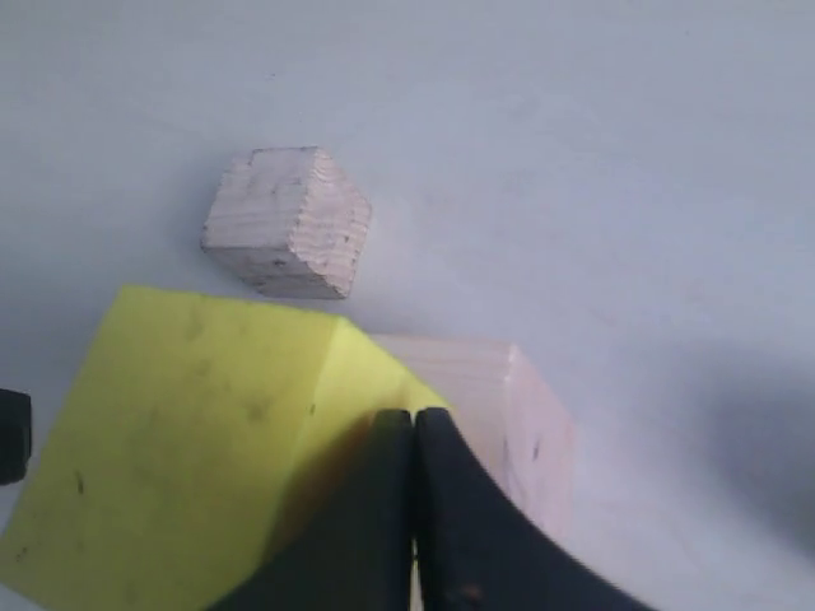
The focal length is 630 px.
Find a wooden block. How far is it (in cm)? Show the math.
Position in the image: (287, 223)
Edges: (215, 199), (363, 242)
Size in pixels = sqrt((363 - 215)**2 + (242 - 199)**2) = 154 px
True size ~ 6.9 cm
Distance from the camera = focal length * true size / size in pixels = 630 * 6.9 / 154 = 28.2 cm
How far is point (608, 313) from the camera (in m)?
0.23
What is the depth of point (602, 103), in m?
0.28
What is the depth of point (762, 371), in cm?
20.5
